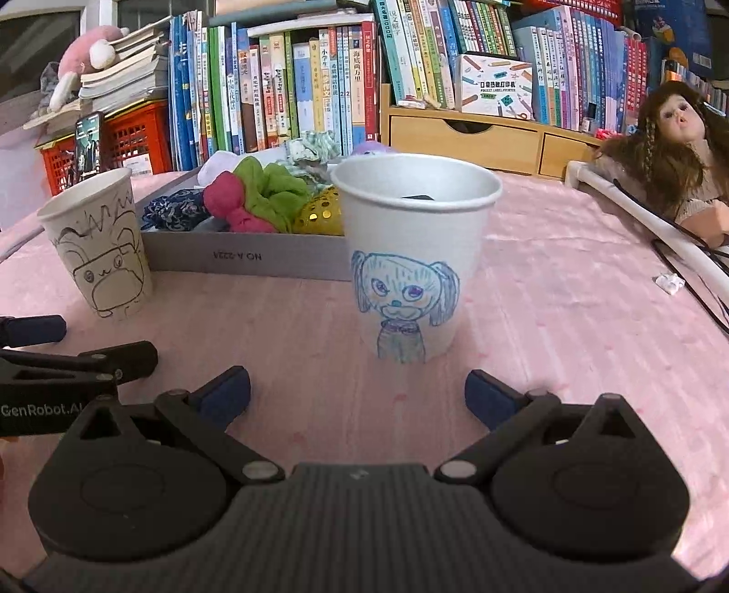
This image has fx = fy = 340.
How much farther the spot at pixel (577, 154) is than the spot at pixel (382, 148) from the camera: 0.122 meters.
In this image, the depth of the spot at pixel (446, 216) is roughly 0.117 meters.
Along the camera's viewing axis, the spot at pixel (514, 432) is 0.068 meters out.
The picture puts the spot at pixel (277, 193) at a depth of 0.249 meters.
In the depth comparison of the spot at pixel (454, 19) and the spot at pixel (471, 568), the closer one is the spot at pixel (471, 568).
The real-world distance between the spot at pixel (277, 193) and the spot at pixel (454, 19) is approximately 0.451 meters.
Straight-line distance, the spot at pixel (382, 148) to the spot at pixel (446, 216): 0.226 meters.
